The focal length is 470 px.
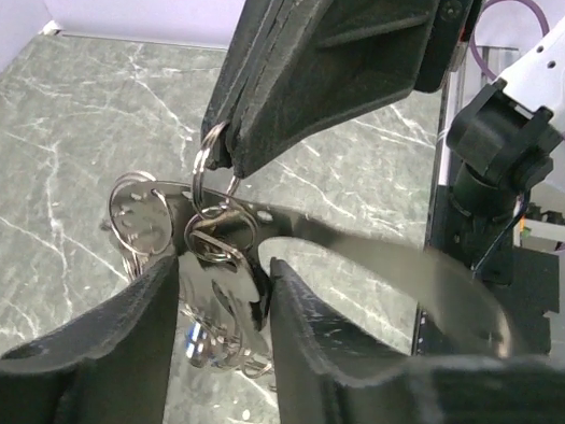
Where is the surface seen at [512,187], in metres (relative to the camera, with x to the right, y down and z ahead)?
(0.212, -0.022, 0.447)

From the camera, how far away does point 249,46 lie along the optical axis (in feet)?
0.346

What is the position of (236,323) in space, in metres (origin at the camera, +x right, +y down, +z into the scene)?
(-0.014, 0.034, 0.141)

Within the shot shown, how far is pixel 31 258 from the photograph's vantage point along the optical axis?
530 millimetres

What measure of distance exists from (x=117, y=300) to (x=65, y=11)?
901 millimetres

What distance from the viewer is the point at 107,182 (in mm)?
593

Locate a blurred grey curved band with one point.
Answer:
(391, 264)

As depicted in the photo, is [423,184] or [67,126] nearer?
[423,184]

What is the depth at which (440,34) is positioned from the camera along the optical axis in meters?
0.149

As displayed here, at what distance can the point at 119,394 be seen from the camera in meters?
0.077

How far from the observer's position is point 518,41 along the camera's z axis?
69.0cm

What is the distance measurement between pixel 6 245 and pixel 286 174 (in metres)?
0.356

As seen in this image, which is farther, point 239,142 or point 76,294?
point 76,294

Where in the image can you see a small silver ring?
(198, 180)

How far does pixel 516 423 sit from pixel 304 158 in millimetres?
573

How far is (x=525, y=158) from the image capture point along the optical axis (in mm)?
424

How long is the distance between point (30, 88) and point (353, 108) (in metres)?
0.741

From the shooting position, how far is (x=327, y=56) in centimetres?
12.1

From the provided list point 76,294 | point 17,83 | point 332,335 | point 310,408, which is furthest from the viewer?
point 17,83
